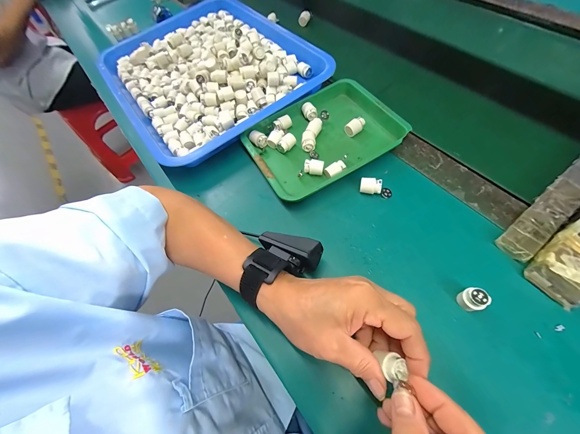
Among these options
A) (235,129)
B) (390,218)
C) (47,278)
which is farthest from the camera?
(235,129)

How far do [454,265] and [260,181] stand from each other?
0.27 metres

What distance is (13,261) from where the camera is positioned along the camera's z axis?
157 millimetres

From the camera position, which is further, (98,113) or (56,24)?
(98,113)

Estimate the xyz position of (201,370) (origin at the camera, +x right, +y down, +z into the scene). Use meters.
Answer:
(-0.086, 0.149, 0.240)

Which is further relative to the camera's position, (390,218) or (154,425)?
(390,218)

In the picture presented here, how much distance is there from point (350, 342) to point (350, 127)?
0.987ft

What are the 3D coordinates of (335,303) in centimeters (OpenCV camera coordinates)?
(3.5, 6.6, 19.1)

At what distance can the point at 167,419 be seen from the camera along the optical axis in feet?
0.61

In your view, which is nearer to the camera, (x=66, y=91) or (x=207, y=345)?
(x=207, y=345)

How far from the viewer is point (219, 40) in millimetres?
503

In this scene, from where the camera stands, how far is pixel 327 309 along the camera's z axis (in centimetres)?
19.0

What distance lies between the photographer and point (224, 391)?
0.841ft

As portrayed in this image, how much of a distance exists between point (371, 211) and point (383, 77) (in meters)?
0.29

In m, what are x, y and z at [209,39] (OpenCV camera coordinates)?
(-0.173, -0.383, 0.536)

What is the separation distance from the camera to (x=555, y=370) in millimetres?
230

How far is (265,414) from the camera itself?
0.983 ft

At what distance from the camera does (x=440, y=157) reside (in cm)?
35.6

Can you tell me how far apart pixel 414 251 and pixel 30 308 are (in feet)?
1.12

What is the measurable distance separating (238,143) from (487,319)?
39.7 centimetres

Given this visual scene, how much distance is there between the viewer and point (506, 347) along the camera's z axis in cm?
24.1

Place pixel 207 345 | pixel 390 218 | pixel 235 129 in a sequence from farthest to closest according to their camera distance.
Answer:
pixel 235 129
pixel 390 218
pixel 207 345

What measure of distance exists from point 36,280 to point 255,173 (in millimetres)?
267
